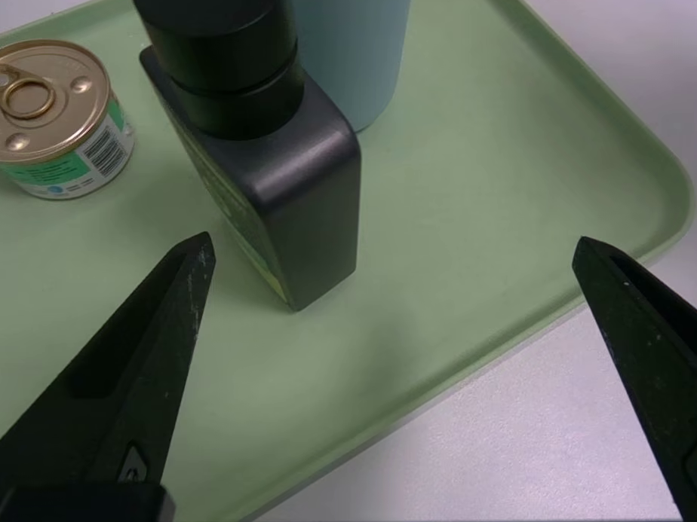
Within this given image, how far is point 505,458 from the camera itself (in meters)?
0.19

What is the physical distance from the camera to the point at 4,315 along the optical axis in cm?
21.1

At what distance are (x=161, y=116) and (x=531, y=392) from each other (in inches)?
8.73

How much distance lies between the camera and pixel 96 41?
27.0 cm

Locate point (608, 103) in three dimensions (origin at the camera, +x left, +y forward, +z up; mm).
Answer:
(-134, 248, 81)

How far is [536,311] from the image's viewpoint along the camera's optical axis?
0.699ft

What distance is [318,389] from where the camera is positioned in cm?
20.0

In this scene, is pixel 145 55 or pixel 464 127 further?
pixel 464 127

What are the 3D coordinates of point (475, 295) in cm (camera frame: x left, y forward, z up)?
(-5.7, 21.6, -1.5)

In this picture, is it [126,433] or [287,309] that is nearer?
[126,433]

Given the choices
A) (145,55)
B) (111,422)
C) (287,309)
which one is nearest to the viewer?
(111,422)

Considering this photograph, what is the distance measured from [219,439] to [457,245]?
0.434ft

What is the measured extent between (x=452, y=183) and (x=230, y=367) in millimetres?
134

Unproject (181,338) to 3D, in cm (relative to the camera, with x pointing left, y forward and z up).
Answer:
(3.4, 10.1, -1.6)

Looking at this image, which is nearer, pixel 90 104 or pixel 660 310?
pixel 660 310

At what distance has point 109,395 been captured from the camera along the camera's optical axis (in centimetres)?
7.5

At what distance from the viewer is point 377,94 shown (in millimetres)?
226

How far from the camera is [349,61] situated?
0.19 metres

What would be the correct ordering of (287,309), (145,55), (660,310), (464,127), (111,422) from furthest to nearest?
(464,127), (287,309), (145,55), (660,310), (111,422)

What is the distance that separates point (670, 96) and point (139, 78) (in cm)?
28.8

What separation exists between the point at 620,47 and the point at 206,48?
26.8 cm

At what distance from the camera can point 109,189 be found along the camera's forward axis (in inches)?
9.26
